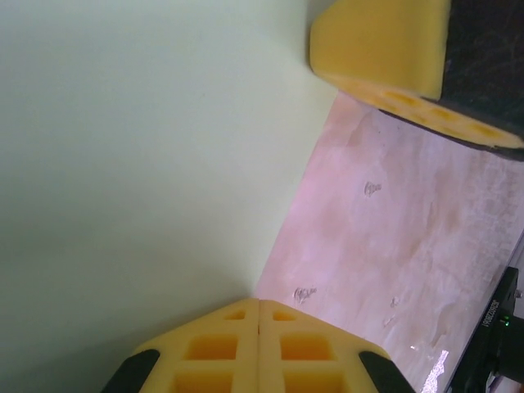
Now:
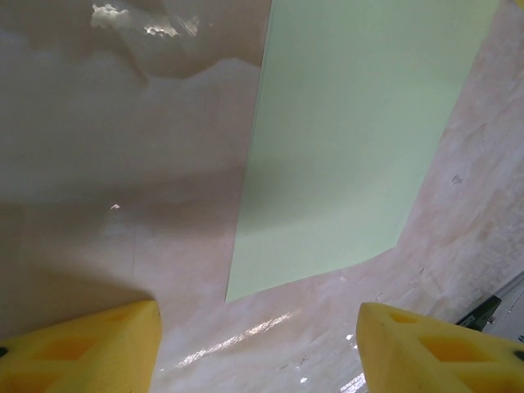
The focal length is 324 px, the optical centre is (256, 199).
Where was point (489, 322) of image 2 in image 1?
[517, 298]
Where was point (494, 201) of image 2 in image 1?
[443, 183]
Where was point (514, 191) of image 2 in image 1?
[462, 162]
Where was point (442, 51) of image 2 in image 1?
[223, 56]
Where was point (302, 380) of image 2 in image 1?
out of view
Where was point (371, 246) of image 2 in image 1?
hidden
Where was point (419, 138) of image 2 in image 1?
[267, 172]
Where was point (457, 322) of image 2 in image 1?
[482, 316]
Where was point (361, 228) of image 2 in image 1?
hidden
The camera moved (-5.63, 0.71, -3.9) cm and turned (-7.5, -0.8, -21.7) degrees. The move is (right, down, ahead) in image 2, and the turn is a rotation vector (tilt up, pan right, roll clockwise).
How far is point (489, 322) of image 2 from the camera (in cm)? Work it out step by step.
In image 1: (517, 298)
Lens distortion: small
With the camera's turn undone = (517, 298) rotated by (7.5, 0.8, 21.7) degrees = (466, 341)
Shift in x = 466 - 489 = -23 px
Pixels from centre = 466 - 256 = 210 px
Depth = (focal length × move right - pixels from centre × move ahead) / shift = (324 × (-5.63) - 210 × (-3.9)) / (-23) = (-1824.12 - (-819)) / (-23) = -1005.12 / (-23) = 43.7 cm
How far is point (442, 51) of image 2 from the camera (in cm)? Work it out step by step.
In image 1: (223, 56)
Lens distortion: small
With the camera's turn undone = (223, 56) rotated by (7.5, 0.8, 21.7) degrees = (293, 1)
Shift in x = 293 - 442 = -149 px
Pixels from centre = 293 - 256 = 37 px
Depth = (focal length × move right - pixels from centre × move ahead) / shift = (324 × (-5.63) - 37 × (-3.9)) / (-149) = (-1824.12 - (-144.3)) / (-149) = -1679.82 / (-149) = 11.3 cm
